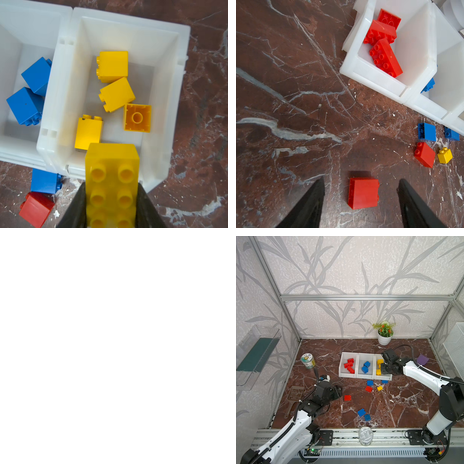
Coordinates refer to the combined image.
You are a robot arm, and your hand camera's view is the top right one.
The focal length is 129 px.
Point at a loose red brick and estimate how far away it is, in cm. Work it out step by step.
Position in the image: (363, 193)
Endpoints: (348, 193), (378, 194)
Size in pixels = sqrt((378 - 348)**2 + (194 - 193)**2) = 30 px
Actual size ~ 4.1 cm
Depth = focal length * actual size / size in pixels = 129 * 4.1 / 30 = 17.6 cm
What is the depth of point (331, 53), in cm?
20.1
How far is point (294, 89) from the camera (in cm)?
16.4
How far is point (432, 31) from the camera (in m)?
0.217
